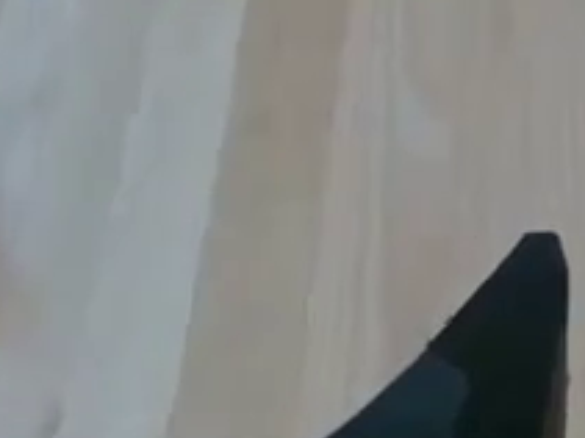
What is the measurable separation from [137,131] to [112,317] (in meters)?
0.074

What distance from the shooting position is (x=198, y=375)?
31.5cm

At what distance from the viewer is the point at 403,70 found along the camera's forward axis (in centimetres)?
31.1

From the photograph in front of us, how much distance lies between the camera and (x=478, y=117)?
0.288m

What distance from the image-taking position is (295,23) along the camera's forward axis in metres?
0.348

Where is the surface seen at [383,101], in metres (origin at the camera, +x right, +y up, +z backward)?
(0.032, 0.041, -0.312)

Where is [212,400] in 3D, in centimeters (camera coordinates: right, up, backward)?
(-2.3, -5.7, -30.9)

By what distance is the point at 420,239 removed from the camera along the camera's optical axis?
28.5 centimetres

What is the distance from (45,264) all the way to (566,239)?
0.677ft

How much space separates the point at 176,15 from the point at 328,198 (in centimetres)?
12.4

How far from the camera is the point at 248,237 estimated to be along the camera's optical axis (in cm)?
32.4

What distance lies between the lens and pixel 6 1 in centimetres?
45.4

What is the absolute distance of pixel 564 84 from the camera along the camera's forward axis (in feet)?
0.900

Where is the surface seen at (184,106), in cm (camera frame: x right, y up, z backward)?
(-4.0, 4.4, -36.4)

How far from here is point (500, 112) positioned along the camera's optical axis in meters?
0.284

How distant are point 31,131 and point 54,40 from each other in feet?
0.149
